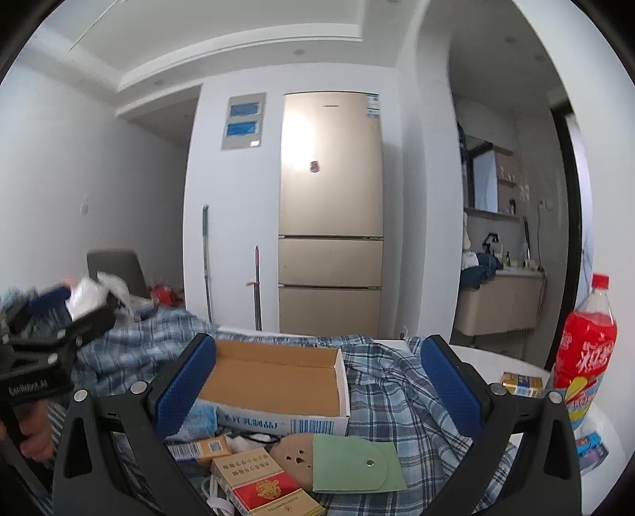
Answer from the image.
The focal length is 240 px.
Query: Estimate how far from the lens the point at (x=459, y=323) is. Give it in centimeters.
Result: 133 cm.
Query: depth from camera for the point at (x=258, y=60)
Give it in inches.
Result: 58 in.
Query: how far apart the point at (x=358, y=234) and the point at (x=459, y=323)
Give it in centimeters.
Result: 89 cm.
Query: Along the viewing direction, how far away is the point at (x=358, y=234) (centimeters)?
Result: 117 cm.
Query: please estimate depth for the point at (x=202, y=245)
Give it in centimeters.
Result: 175 cm.
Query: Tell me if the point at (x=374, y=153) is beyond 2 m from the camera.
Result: No.
